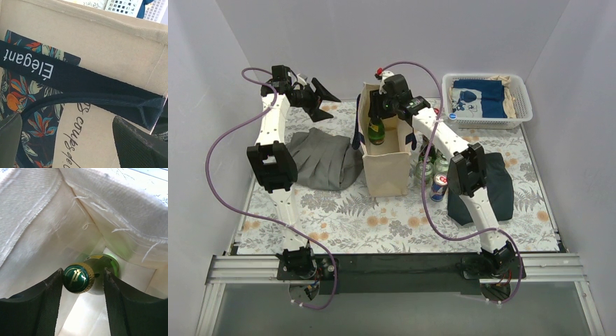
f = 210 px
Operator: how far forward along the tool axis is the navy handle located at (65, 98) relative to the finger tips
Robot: That'd be 0.067 meters.
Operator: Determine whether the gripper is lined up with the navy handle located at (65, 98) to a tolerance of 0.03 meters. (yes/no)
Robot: No.
